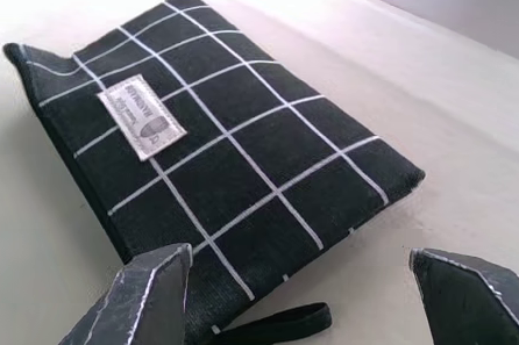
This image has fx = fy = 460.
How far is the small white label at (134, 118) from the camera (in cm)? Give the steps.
Real size ≈ 2.3 cm
Edges: (121, 128), (160, 102)
Size in the image = √((160 - 121)² + (128 - 102)²) = 47 px
Depth = focal length · real size / size in the image = 460 · 2.3 / 47 = 22.5 cm
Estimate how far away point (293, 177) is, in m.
0.188
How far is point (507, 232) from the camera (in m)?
0.177
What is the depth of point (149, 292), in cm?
7.2
